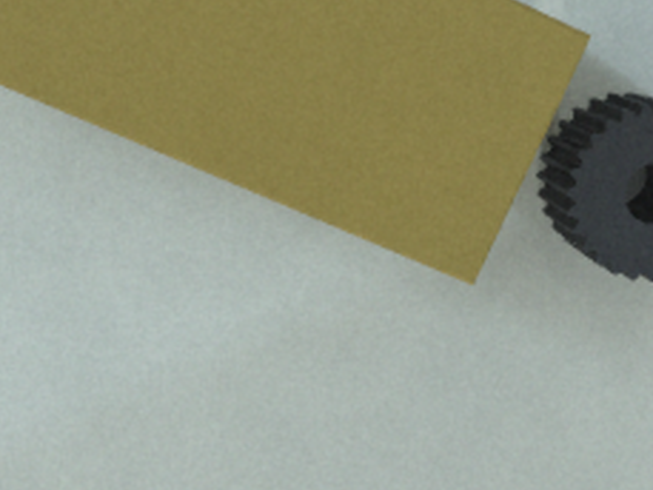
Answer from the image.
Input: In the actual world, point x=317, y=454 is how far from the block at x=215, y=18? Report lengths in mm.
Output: Approximately 78 mm.
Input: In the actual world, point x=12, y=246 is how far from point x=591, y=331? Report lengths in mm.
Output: Approximately 93 mm.
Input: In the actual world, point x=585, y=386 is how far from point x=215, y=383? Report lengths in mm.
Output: Approximately 60 mm.
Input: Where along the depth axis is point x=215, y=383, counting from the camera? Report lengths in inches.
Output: It's 8.2 in away.
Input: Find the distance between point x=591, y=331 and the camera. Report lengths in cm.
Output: Estimated at 21.4 cm.
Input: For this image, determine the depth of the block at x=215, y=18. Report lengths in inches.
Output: About 6.6 in from the camera.
